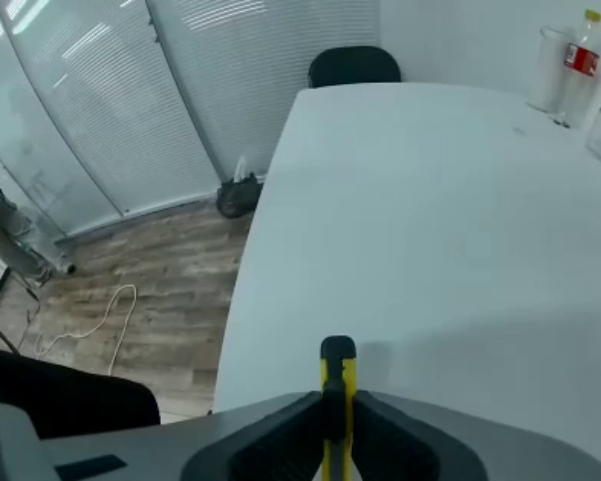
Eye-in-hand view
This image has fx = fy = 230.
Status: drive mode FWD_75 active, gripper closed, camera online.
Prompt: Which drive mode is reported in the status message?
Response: FWD_75

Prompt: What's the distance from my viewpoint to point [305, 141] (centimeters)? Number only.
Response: 33.4

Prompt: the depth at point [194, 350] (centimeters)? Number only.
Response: 110.4

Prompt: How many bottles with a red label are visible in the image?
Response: One bottle

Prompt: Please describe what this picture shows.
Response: The picture shows a gripper holding a yellow and black tool over a largely empty white surface, with a few clear items at the far right edge, a dark chair behind it, and a wood-look floor with a pale cable to the left.

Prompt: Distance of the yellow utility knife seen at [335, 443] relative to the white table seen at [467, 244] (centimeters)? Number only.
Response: 18.5

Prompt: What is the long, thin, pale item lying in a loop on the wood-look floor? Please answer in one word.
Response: Cable

